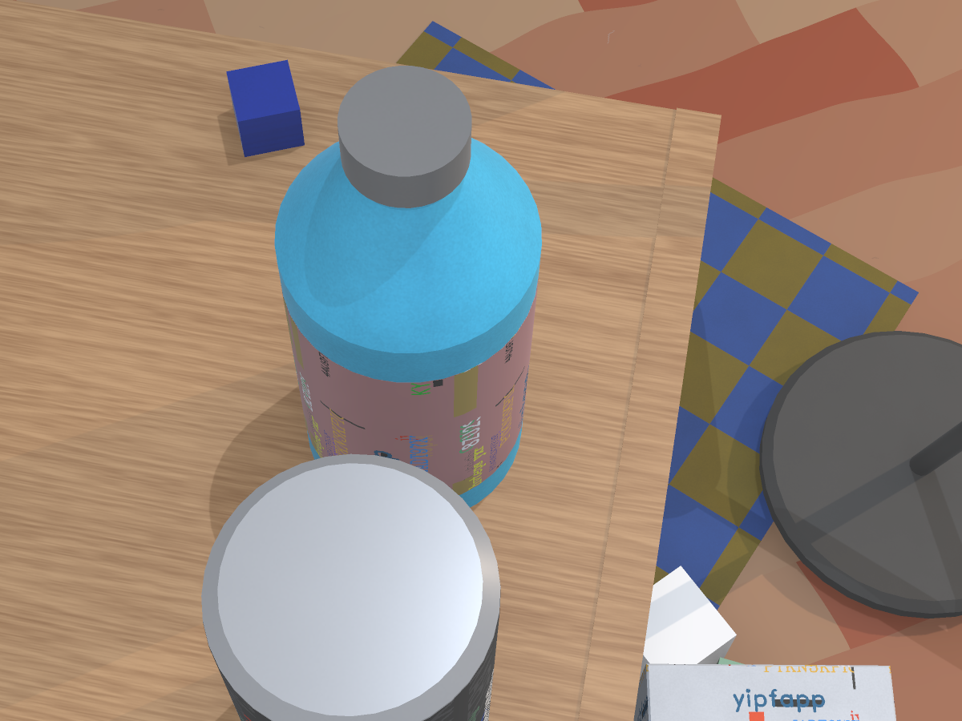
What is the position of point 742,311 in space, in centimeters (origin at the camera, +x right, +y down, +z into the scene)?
(14.6, -2.8, 91.2)

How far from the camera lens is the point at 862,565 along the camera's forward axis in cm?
82.7

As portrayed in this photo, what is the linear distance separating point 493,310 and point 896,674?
503mm

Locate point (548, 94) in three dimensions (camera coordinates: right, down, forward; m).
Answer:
(0.023, -0.092, 0.567)

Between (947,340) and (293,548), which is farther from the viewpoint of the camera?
(947,340)

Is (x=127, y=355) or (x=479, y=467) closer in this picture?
(x=479, y=467)

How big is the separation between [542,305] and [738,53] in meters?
0.513

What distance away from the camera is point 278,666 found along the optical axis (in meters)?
0.349

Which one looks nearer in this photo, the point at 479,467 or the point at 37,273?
the point at 479,467

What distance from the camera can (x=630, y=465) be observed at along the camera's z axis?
1.653ft

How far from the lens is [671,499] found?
2.822 feet

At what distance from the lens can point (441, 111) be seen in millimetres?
366

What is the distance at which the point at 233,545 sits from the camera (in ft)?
1.184

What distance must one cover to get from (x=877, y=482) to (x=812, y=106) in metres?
0.252

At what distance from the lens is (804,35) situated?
100.0 centimetres

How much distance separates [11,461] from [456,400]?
0.159m

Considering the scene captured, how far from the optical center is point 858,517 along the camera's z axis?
0.839 meters
